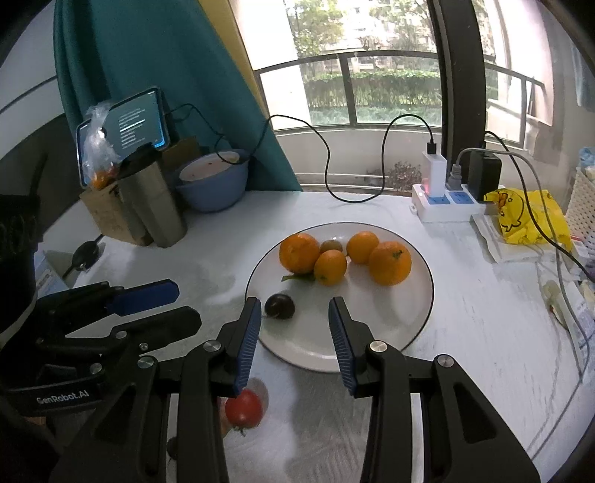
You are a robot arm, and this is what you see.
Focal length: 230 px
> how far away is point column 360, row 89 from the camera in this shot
Its depth is about 56in.
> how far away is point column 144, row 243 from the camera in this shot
Its depth is about 14in.
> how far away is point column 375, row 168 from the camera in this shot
Its depth is about 67in.
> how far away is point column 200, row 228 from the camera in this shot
Its depth is about 15in.
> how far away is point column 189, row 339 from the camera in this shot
Its depth is about 8in.
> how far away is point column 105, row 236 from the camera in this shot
Its depth is about 18in.
